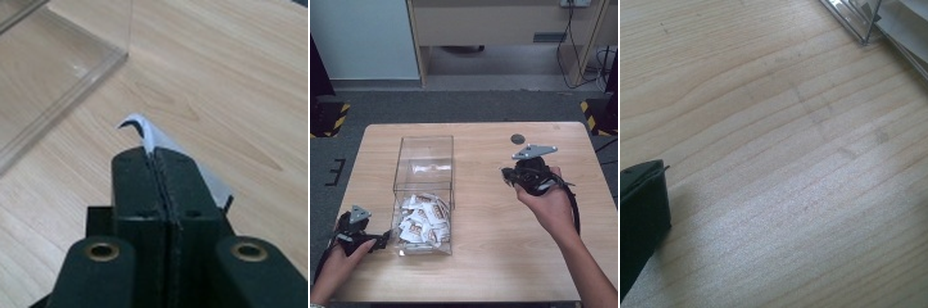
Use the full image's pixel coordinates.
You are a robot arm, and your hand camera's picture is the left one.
If you measured straight from the point at (246, 261) to the point at (186, 223) with a ruler, what would you get?
1.3 cm

How much more distant than the point at (2, 106) is the point at (264, 8)?
16.3 cm

What's the distance to the point at (186, 223) from the camera position?
7.9 cm

distance from camera to the point at (131, 221)?
8.0 cm

Determine whether the point at (246, 261) is positioned farther from the camera than the point at (47, 172). True or false?
false

From this vantage point, how far off is the point at (168, 217)?
8.3 cm

how far apart the point at (131, 221) and the point at (168, 217)
0.8 cm

